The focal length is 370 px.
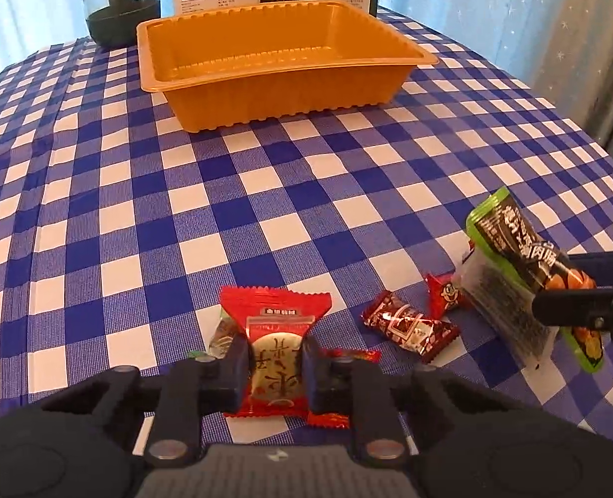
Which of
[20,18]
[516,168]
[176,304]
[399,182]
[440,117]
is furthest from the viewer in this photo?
[20,18]

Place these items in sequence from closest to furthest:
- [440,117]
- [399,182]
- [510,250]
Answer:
[510,250], [399,182], [440,117]

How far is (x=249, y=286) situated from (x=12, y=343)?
163 mm

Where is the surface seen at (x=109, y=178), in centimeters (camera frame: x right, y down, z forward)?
(-16.3, -6.0, 27.3)

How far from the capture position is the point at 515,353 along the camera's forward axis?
199 millimetres

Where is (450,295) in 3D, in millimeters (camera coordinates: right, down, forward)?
(85, 27, 205)

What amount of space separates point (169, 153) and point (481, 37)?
3.071 ft

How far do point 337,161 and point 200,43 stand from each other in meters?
0.25

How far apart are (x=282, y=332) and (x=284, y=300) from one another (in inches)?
0.69

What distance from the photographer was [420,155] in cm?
31.7

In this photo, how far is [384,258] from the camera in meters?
0.24

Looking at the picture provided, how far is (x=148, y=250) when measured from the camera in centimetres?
23.1

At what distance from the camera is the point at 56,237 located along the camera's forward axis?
0.759 feet

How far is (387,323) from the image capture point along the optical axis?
0.20m

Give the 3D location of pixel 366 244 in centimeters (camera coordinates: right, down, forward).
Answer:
(4.0, -0.3, 24.7)

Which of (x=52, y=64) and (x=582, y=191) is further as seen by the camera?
(x=52, y=64)

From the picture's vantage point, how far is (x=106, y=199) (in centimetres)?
25.8

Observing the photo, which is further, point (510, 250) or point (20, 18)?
point (20, 18)

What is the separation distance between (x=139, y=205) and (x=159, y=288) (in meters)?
0.08

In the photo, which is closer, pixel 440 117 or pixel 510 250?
pixel 510 250

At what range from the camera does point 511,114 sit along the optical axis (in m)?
0.39

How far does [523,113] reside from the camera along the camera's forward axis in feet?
1.32

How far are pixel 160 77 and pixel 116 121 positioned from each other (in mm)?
70
